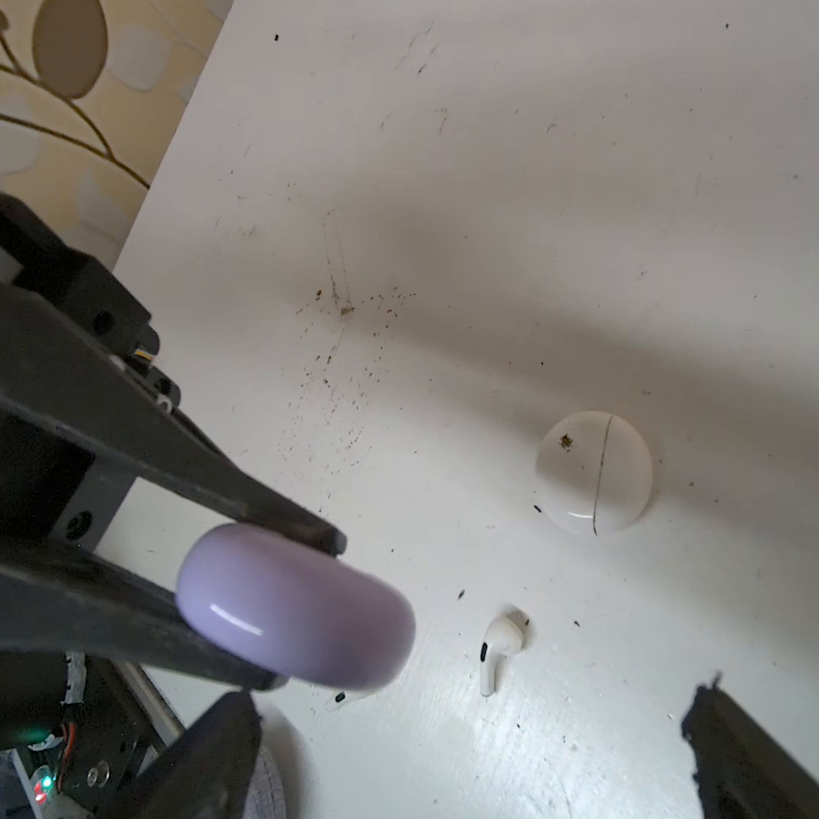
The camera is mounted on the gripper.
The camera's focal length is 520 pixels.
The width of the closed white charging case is 5 cm.
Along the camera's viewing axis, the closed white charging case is 21 cm out.
